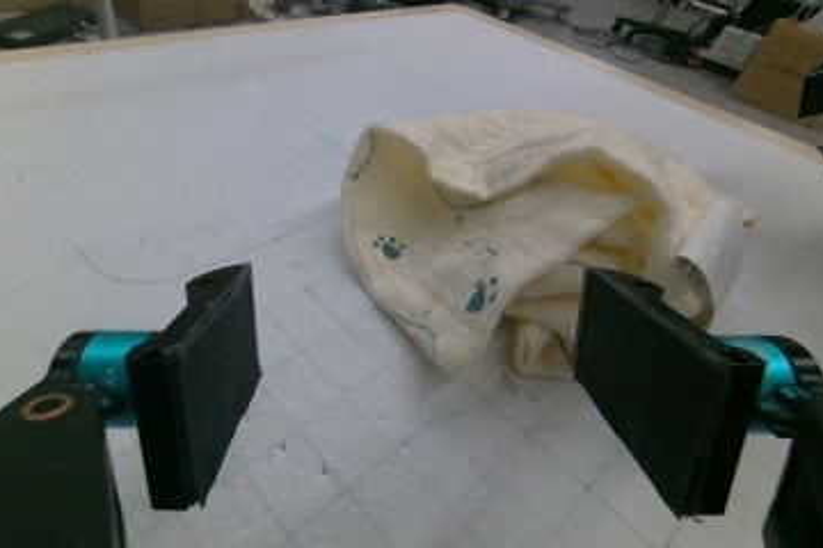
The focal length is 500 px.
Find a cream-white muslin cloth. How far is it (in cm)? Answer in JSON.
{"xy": [497, 199], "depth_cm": 19.5}
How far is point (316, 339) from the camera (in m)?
0.18
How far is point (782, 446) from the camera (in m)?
0.18
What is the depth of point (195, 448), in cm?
7.2
